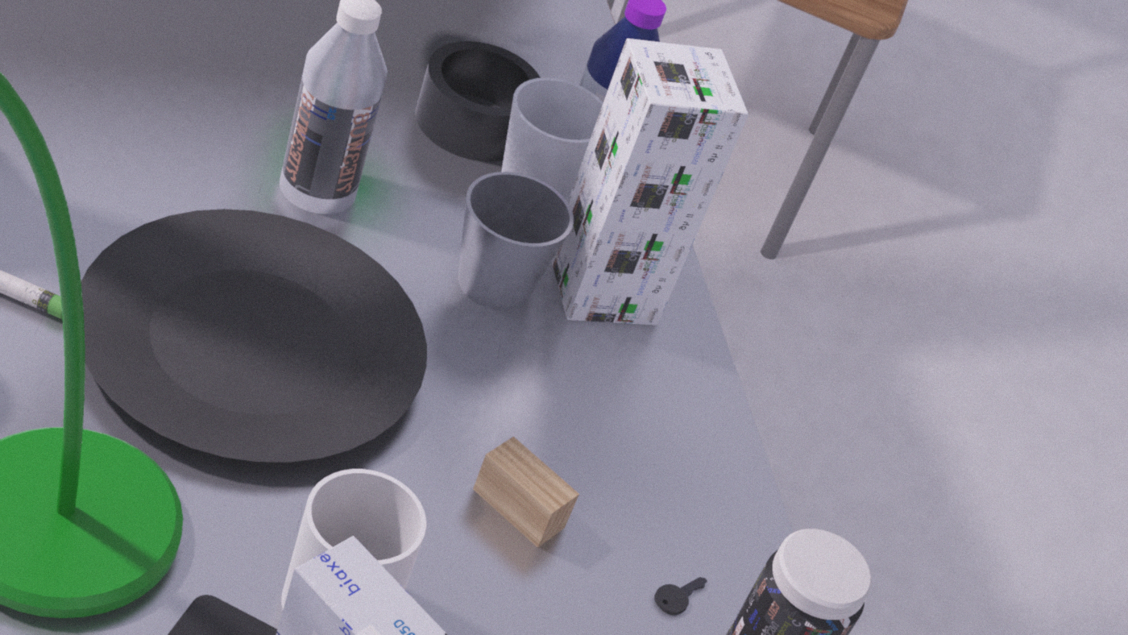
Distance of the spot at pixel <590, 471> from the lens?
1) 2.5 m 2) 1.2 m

2

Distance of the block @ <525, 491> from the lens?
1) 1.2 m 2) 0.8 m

1

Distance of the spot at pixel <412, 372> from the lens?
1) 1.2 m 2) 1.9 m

1

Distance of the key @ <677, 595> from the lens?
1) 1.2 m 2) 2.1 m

1

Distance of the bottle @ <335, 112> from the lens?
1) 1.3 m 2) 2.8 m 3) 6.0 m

1

